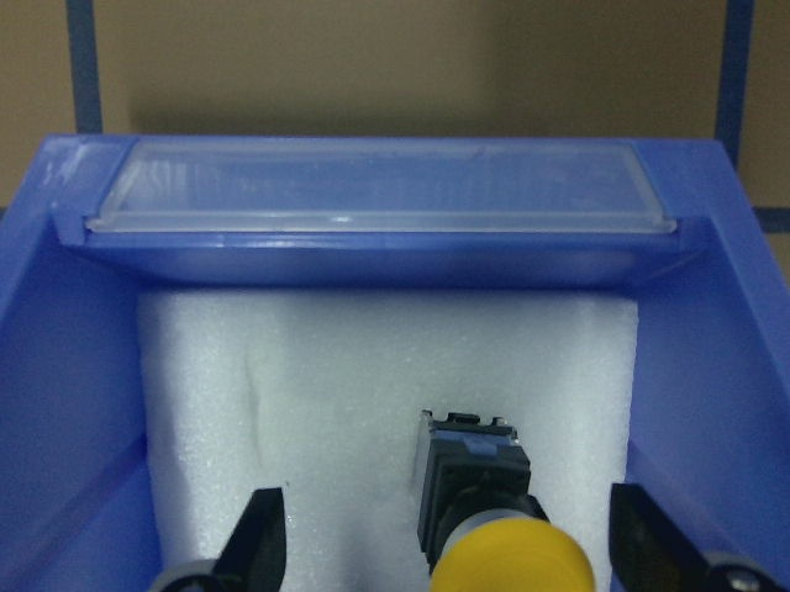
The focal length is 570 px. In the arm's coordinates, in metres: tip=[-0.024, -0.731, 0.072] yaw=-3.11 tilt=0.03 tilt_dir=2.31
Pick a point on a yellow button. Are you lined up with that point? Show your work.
Yellow button: at (511, 554)
Where the gripper would land: (442, 503)
Offset right in the image ≈ 0.012 m
Offset up in the image ≈ 0.006 m (measured parallel to the ground, though from here the point appears below the landing spot)
Image right, in the arm's axes = (cos(yaw), sin(yaw)) = (cos(-3.11), sin(-3.11)) = (-1.000, -0.032)
Image up, in the arm's axes = (-sin(yaw), cos(yaw)) = (0.032, -1.000)
Move = offset right × image right + offset up × image up = 0.012 × (-1.000, -0.032) + 0.006 × (0.032, -1.000) = (-0.012, -0.006) m
New position = tip + move = (-0.024, -0.731) + (-0.012, -0.006) = (-0.036, -0.737) m
Distance to move = √((-0.012)² + (-0.006)²) = 0.013 m
Lined up (within 0.02 m)? 0.013 < 0.02, so yes
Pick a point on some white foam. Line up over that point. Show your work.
White foam: at (298, 391)
Where the gripper would land: (442, 503)
Offset right in the image ≈ -0.046 m
Offset up in the image ≈ 0.020 m
Image right, in the arm's axes = (cos(yaw), sin(yaw)) = (cos(-3.11), sin(-3.11)) = (-1.000, -0.032)
Image up, in the arm's axes = (-sin(yaw), cos(yaw)) = (0.032, -1.000)
Move = offset right × image right + offset up × image up = -0.046 × (-1.000, -0.032) + 0.020 × (0.032, -1.000) = (0.047, -0.019) m
New position = tip + move = (-0.024, -0.731) + (0.047, -0.019) = (0.023, -0.750) m
Distance to move = √(0.047² + (-0.019)²) = 0.051 m
Lined up before the move (within 0.02 m)? 0.051 ≥ 0.02, so no
